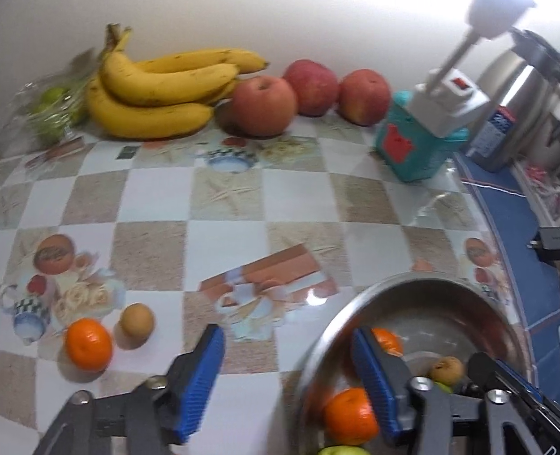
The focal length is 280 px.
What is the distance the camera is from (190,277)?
19.7cm

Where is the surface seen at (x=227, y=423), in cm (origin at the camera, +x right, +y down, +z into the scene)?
(-3.5, 12.7, 14.5)

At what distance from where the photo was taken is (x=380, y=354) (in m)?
0.089

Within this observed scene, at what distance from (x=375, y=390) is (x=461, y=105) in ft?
0.797

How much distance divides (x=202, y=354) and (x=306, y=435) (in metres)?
0.096

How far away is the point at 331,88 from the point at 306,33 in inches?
4.06

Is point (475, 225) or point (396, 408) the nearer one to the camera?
point (396, 408)

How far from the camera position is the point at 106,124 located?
0.820 ft

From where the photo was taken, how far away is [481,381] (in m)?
0.110

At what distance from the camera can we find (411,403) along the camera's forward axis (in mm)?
64

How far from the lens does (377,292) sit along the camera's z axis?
179 mm

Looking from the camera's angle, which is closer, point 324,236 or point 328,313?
point 328,313

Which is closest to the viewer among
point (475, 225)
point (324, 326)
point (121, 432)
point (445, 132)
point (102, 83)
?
point (121, 432)

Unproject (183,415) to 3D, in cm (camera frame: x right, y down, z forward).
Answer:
(-2.8, 5.3, 6.2)

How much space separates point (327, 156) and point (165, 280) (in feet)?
0.682

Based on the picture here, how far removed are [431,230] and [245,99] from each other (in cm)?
23.7

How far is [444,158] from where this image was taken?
0.915ft

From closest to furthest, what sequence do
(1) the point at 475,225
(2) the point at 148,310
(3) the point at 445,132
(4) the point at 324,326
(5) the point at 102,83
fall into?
(2) the point at 148,310
(4) the point at 324,326
(3) the point at 445,132
(5) the point at 102,83
(1) the point at 475,225

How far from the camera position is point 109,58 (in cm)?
22.9

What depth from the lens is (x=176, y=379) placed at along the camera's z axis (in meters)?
0.075

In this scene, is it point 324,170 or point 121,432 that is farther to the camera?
point 324,170

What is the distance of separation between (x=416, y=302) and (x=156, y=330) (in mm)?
202

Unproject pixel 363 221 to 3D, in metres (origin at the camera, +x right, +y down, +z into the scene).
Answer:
(0.078, -0.007, 0.251)
